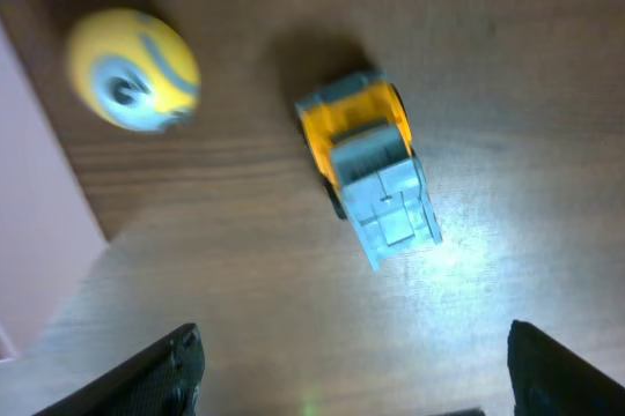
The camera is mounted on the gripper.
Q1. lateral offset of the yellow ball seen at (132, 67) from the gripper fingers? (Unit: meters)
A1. 0.098 m left.

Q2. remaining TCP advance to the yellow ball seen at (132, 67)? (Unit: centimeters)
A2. 10.8 cm.

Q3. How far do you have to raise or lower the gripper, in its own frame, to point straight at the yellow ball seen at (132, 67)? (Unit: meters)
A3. 0.058 m up.

